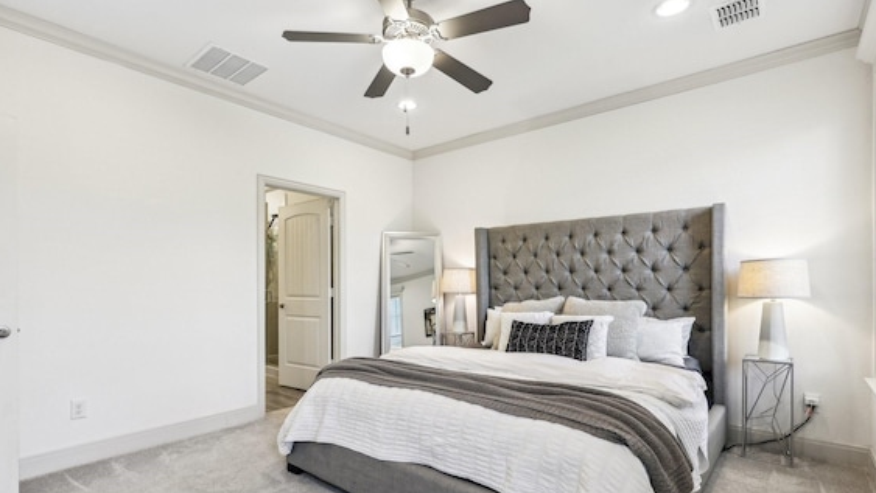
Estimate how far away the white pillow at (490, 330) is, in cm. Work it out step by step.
Edges: (496, 307), (489, 348)
True size ≈ 33.3 cm
Apparent size = √((496 − 489)² + (348 − 307)²) = 42 px
Focal length ≈ 460 px
Distance from the camera = focal length × true size / apparent size = 460 × 33.3 / 42 = 364.7 cm
